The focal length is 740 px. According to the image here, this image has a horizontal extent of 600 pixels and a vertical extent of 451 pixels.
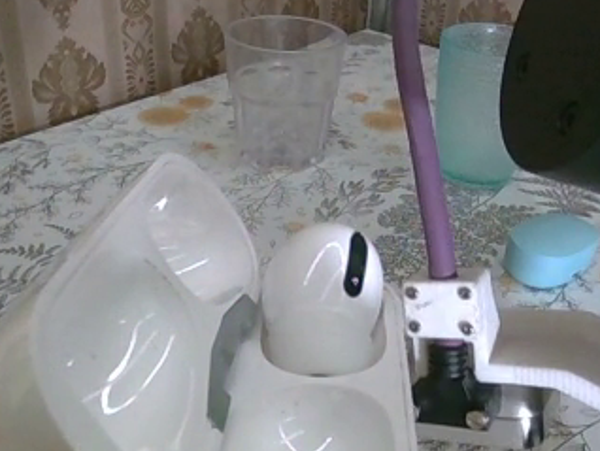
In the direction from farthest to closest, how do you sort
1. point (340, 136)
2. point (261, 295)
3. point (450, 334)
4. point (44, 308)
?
point (340, 136) → point (450, 334) → point (261, 295) → point (44, 308)

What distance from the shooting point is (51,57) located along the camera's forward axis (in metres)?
0.571

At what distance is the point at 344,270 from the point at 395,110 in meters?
0.566

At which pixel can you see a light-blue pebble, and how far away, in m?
(550,251), 0.405 m

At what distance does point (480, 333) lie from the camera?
186mm

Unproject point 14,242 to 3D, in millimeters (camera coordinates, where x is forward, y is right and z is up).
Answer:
(429, -168, -10)

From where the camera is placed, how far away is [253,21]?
536mm

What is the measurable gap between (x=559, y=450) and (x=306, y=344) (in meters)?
0.264

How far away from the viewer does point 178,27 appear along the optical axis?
2.162 ft

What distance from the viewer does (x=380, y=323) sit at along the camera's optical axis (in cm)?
9.2

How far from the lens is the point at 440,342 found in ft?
0.622

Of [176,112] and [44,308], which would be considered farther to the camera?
[176,112]

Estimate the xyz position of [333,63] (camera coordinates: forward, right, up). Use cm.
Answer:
(50.1, 2.2, 10.8)

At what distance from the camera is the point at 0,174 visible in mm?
499

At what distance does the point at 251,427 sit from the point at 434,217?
0.124 metres

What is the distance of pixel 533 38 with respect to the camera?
156 mm
